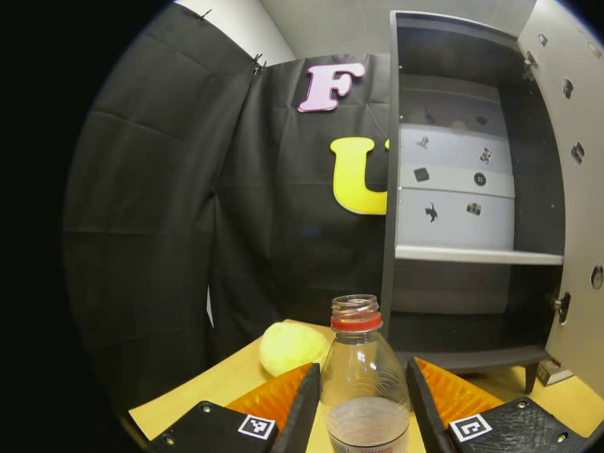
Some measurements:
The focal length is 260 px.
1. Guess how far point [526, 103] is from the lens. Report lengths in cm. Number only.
39.4
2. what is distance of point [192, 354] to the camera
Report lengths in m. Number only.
0.944
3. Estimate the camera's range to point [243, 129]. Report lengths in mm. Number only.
1175
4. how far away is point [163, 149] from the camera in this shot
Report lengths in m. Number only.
0.906
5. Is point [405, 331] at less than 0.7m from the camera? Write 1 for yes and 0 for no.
1
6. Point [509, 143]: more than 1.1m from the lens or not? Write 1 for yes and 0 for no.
0
